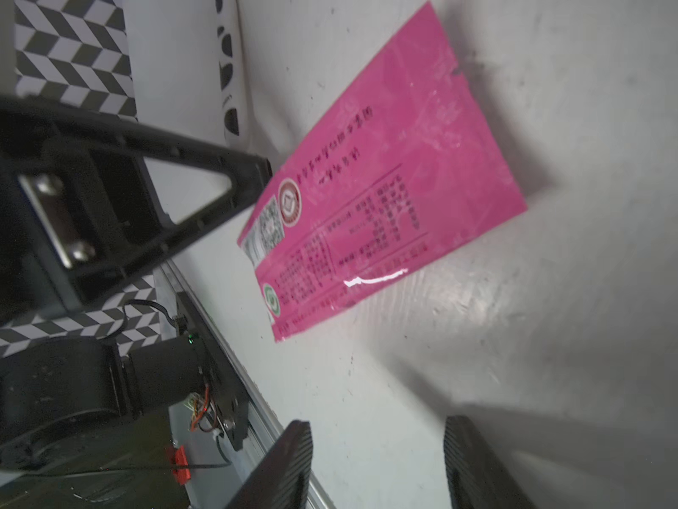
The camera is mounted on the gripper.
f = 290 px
closer to camera: the surface at x=359, y=39 or the surface at x=259, y=408?
Answer:
The surface at x=359, y=39
What distance separates the surface at x=181, y=342 from the camera?
Answer:
28.1 cm
Please tell me the depth of the surface at x=484, y=155 as seen from the camera.
Answer:
6.6 cm
